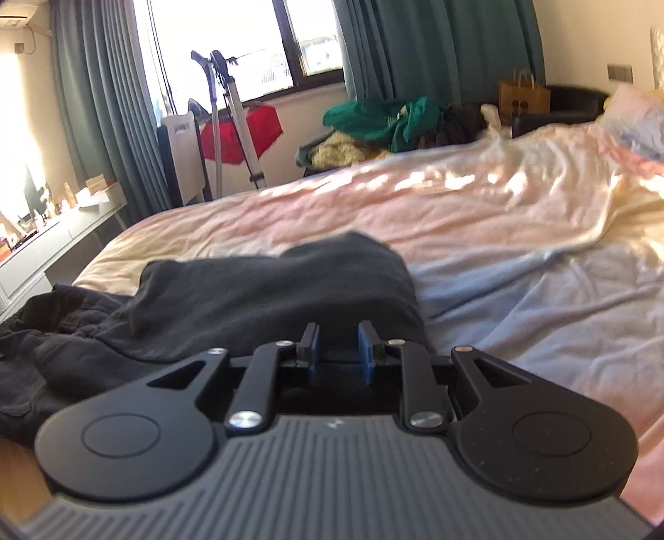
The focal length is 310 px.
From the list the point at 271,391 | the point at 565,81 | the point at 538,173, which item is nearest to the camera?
the point at 271,391

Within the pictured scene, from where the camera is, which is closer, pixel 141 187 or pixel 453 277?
pixel 453 277

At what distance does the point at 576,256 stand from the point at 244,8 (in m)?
2.145

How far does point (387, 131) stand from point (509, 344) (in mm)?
1327

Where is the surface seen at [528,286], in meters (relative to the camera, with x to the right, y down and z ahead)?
(0.190, 0.029, 0.266)

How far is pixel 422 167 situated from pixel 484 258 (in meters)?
0.311

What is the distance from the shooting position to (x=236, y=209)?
23.96 inches

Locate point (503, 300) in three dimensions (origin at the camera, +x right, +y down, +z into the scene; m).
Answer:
(0.155, 0.041, 0.258)

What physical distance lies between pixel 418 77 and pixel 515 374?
71.84 inches

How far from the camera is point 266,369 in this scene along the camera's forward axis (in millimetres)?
78

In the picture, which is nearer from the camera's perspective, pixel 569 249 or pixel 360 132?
pixel 569 249

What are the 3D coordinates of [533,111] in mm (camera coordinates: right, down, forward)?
(1081, -800, 1309)

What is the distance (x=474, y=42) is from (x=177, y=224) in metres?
1.859

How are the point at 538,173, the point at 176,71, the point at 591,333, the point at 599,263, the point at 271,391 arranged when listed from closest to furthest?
the point at 271,391 → the point at 591,333 → the point at 599,263 → the point at 538,173 → the point at 176,71

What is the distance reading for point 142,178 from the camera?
5.412 ft

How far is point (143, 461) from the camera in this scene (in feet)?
0.123

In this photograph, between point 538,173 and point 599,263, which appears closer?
point 599,263

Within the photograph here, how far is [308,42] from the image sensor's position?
1.571m

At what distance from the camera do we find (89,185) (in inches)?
56.17

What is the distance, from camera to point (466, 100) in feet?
5.126

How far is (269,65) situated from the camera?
1.648 m

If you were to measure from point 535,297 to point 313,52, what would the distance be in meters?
1.911

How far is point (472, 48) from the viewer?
1.407 m
